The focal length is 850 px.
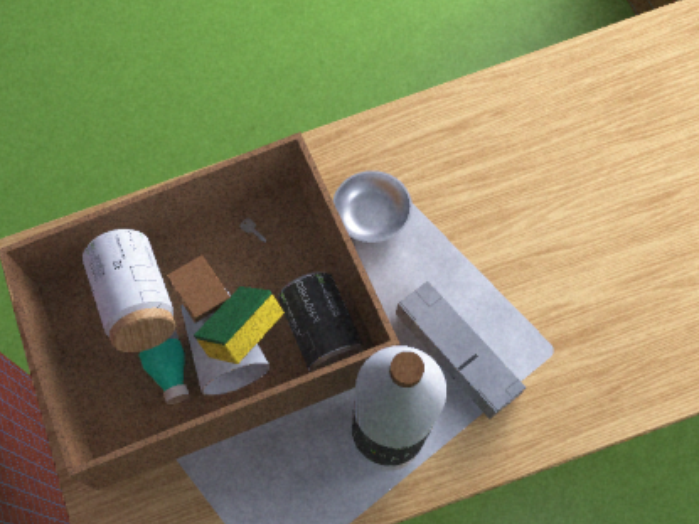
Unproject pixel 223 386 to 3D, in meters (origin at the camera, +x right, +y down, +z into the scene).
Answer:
(-0.160, 0.157, 1.053)

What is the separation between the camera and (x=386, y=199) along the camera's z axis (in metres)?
1.166

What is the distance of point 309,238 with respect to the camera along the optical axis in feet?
3.752

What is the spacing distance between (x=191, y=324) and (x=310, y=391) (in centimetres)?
16.9

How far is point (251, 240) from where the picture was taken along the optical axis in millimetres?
1141

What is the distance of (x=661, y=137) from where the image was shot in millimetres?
1214

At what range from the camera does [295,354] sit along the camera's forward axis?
1080mm

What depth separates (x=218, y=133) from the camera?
1985 millimetres

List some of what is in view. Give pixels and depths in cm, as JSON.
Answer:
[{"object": "bottle", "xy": [396, 406], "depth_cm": 79.0}, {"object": "sponge", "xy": [238, 324], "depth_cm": 94.9}, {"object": "box", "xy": [197, 288], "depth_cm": 100.2}]

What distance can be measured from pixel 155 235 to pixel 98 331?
15.0 centimetres

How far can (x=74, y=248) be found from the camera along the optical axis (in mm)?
1065

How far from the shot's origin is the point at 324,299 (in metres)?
1.033

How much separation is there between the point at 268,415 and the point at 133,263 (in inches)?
9.62

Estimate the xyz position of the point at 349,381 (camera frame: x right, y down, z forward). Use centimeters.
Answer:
(-0.1, 14.6, 102.8)

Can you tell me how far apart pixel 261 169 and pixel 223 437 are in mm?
345
